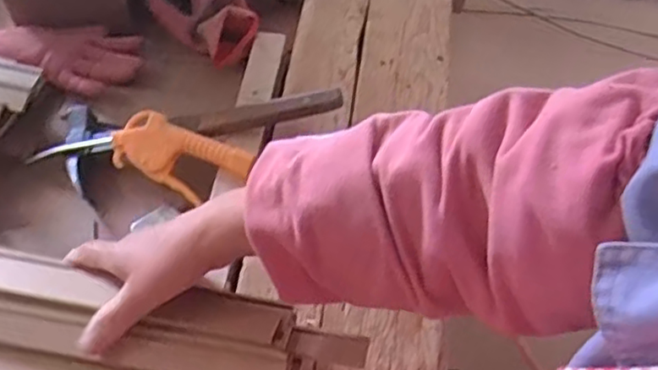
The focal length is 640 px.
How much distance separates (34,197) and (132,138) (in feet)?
0.36

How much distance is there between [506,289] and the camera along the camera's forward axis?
0.34 meters

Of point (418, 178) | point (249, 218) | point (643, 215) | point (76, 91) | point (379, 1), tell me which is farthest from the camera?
point (379, 1)

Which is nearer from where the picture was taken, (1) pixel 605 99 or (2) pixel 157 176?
(1) pixel 605 99

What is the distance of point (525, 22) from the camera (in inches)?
70.72

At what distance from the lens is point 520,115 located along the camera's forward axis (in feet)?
1.11

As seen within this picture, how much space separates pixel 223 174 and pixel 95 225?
12.8 centimetres

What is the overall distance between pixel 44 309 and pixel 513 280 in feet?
1.08

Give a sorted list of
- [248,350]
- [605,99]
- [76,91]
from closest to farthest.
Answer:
[605,99] < [248,350] < [76,91]

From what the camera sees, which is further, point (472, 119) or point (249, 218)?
point (249, 218)

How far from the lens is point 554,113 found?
0.31 metres

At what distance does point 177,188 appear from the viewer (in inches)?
22.72

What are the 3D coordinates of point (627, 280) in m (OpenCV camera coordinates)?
(0.120, 0.039, 0.259)

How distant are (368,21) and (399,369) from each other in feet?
1.31

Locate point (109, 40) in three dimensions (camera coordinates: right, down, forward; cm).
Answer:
(-23.6, -15.6, 68.8)

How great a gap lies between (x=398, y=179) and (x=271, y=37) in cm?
35.9

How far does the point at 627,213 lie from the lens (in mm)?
275

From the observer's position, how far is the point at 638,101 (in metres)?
0.30

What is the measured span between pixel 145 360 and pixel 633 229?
32.6 cm

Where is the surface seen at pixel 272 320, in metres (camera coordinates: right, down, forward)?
(-0.040, 0.097, 0.457)

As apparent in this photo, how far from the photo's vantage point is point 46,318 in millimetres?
461

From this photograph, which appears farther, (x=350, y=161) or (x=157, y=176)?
(x=157, y=176)

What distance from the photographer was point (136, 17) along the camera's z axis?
0.69 m
